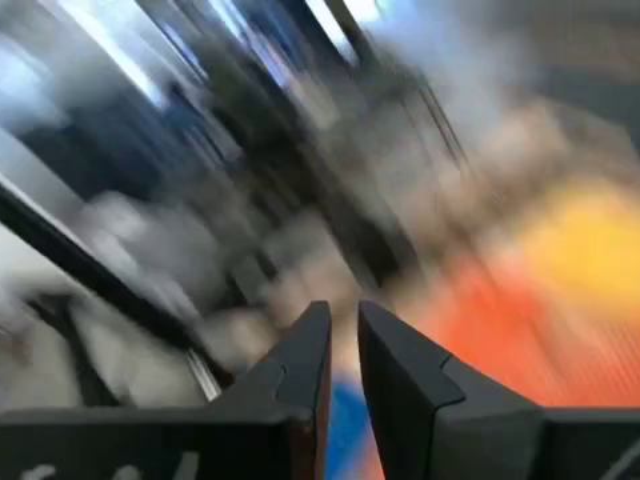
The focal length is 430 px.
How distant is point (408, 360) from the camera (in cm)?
7.5

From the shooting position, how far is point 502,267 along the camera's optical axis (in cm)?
59.7

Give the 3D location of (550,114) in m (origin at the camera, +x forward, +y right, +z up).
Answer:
(0.748, 0.390, 0.214)

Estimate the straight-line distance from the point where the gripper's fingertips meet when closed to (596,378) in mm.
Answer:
448

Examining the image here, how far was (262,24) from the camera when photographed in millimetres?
1534

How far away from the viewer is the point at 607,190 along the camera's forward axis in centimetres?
57.7

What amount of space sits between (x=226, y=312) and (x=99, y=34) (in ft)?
4.109

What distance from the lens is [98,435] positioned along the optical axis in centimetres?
3.4

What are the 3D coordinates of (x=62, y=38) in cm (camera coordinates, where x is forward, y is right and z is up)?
(148.5, -90.3, 70.7)

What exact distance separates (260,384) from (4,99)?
6.097 ft

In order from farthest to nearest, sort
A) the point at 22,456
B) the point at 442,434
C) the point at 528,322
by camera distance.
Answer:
the point at 528,322, the point at 442,434, the point at 22,456

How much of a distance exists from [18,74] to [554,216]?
1714 millimetres

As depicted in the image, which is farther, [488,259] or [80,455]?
[488,259]

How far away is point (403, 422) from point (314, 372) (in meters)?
0.020

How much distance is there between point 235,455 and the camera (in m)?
0.035

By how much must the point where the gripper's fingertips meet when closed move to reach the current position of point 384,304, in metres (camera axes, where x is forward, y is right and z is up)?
(0.569, 0.093, -0.081)

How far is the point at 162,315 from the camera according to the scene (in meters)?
0.694

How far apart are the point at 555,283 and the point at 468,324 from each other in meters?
0.115

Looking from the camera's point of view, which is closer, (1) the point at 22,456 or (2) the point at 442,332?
(1) the point at 22,456

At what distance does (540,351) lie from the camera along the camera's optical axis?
0.493m

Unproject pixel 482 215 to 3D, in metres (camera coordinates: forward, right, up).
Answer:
(0.684, 0.251, 0.038)

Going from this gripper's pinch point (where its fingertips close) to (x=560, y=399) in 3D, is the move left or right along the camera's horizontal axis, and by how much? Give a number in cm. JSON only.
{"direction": "right", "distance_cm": 23.9}

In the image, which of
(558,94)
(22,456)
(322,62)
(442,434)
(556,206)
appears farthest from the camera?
(322,62)

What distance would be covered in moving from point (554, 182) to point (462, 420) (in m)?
0.675

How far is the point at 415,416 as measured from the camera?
0.069 m

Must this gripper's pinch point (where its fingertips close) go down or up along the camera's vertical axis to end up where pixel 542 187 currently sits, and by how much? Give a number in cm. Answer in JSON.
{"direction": "up", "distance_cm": 9.7}
